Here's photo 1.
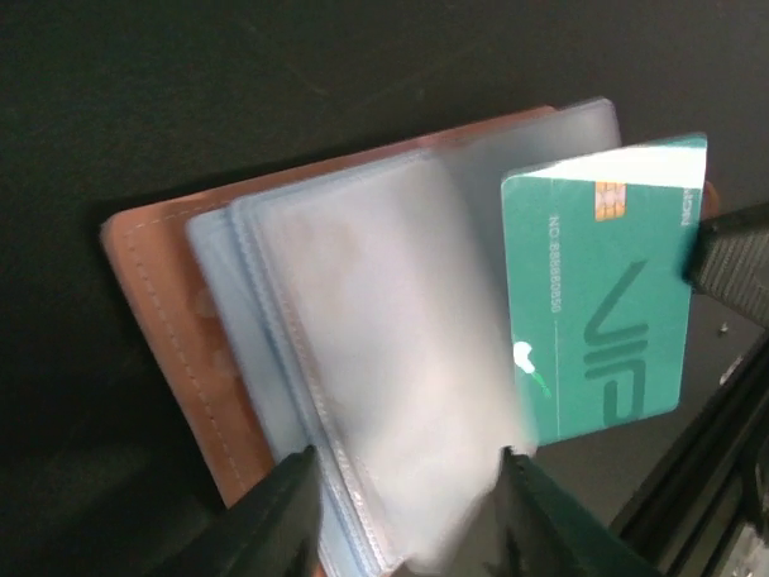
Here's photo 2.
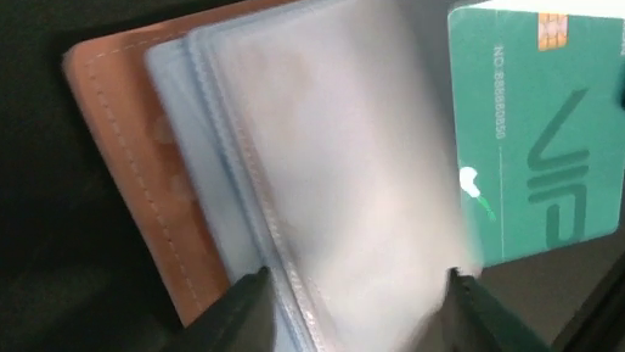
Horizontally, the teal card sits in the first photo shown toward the right.
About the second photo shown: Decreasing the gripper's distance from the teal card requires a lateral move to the right.
